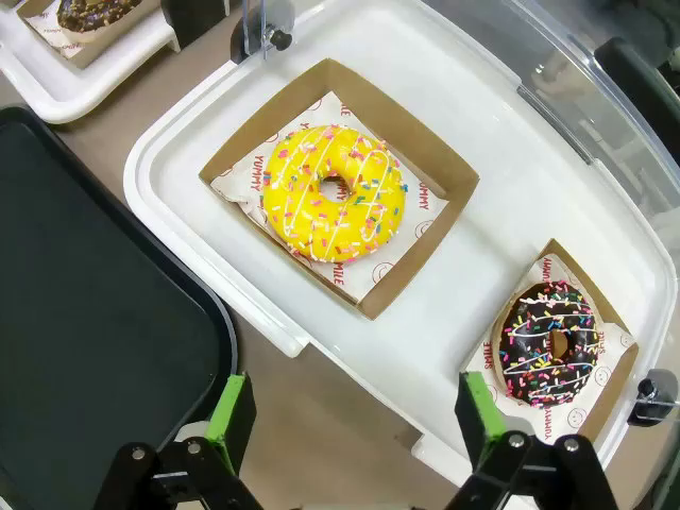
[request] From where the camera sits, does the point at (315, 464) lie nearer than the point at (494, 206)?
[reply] yes
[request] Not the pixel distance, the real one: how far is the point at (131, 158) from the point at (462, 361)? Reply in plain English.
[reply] The estimated distance from the point at (462, 361) to the point at (131, 158) is 27.1 cm.
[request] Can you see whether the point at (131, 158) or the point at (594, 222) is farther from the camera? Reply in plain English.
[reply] In this photo, of the point at (131, 158) and the point at (594, 222), the more distant one is the point at (594, 222).
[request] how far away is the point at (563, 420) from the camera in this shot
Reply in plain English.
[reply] The point at (563, 420) sits 25.7 cm from the camera.
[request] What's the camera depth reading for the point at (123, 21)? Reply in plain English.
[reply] The camera sees the point at (123, 21) at a depth of 24.5 cm.
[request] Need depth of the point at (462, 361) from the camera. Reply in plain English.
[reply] Seen from the camera, the point at (462, 361) lies at a depth of 25.9 cm.
